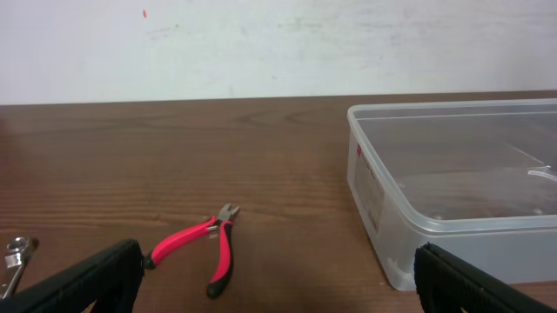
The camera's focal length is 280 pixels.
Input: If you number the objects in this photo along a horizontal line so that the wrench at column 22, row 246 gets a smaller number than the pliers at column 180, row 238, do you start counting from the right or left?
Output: Left.
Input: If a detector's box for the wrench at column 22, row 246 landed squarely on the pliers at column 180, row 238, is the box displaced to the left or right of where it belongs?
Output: Right.
